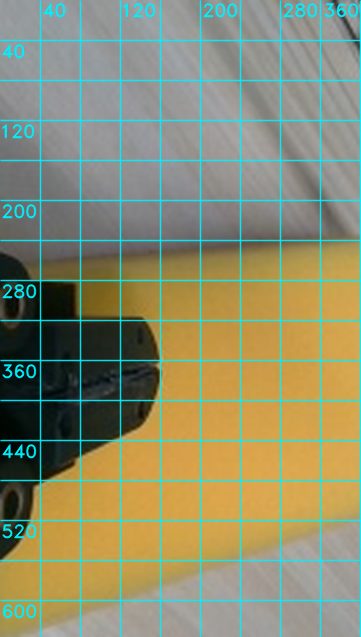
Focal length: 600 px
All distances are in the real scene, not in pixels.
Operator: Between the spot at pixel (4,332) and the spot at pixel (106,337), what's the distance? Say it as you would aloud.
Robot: Twenty-two millimetres.
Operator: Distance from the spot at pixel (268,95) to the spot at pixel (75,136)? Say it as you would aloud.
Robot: Fifty-five millimetres.
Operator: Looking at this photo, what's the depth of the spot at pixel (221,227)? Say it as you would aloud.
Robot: One hundred fifty-nine millimetres.
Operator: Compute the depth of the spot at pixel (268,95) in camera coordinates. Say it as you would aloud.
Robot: One hundred sixty millimetres.
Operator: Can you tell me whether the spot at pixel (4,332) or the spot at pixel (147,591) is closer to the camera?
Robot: The spot at pixel (4,332).
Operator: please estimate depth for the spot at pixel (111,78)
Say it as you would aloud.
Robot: One hundred forty millimetres.
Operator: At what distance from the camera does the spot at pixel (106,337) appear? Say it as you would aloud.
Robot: Eighty-nine millimetres.
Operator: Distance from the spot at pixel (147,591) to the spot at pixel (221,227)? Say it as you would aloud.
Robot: One hundred millimetres.
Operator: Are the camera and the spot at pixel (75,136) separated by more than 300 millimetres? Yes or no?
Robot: No.
